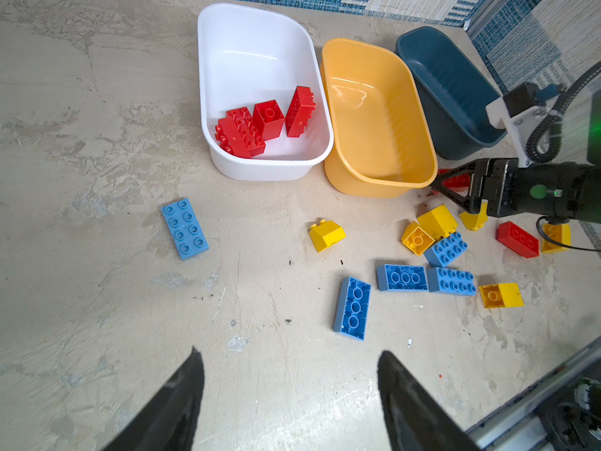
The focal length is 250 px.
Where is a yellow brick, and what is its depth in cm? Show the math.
Position in the image: (325, 233)
Opposite edges: (311, 240), (340, 226)
Apparent size = √((340 - 311)² + (240 - 226)²) = 32 px
Physical size ≈ 4.0 cm
Depth = focal length · physical size / apparent size = 250 · 4.0 / 32 = 31.2 cm
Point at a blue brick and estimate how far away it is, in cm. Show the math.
Position in the image: (180, 218)
Opposite edges: (173, 202), (195, 254)
Apparent size = √((195 - 173)² + (254 - 202)²) = 56 px
Physical size ≈ 6.4 cm
Depth = focal length · physical size / apparent size = 250 · 6.4 / 56 = 28.6 cm
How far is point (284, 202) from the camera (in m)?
0.35
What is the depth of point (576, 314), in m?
0.43
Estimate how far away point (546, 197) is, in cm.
28.0
